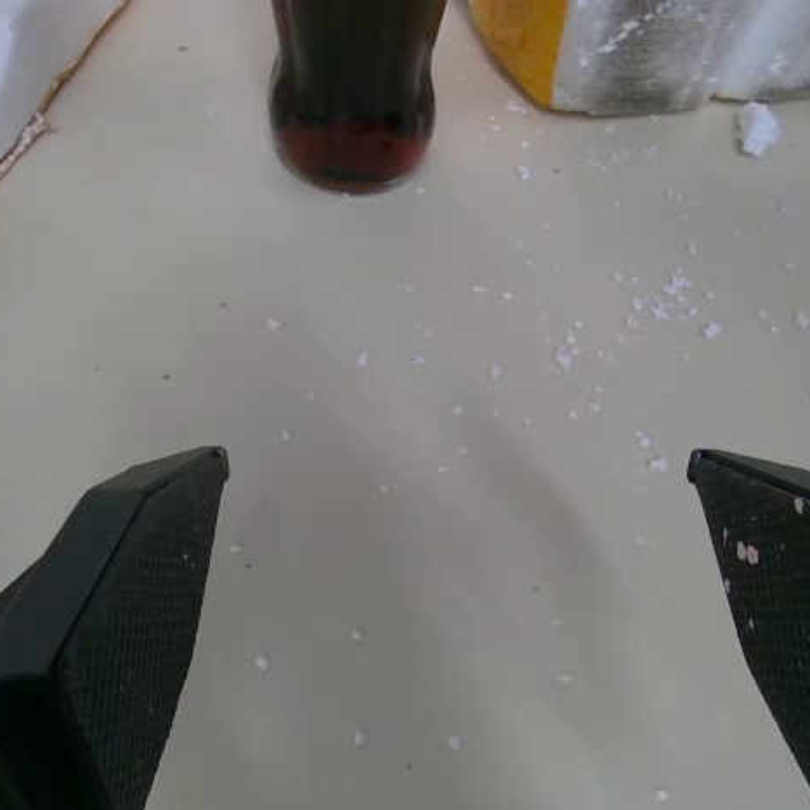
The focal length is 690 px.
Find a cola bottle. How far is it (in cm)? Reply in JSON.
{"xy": [352, 99], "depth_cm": 20.8}
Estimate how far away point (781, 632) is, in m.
0.080
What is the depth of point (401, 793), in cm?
13.8
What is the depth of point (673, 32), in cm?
24.1
